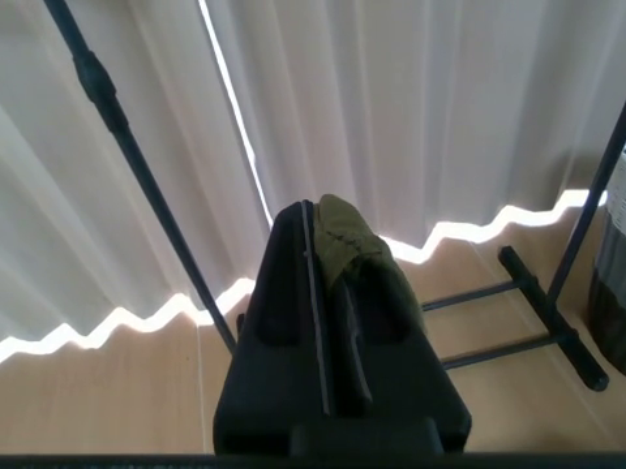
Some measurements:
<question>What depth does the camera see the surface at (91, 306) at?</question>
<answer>108.4 centimeters</answer>
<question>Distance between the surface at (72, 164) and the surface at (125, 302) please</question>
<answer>44.9 centimeters</answer>
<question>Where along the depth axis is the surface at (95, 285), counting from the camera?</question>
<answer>104.0 centimeters</answer>
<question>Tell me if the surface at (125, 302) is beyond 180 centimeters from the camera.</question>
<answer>nope</answer>
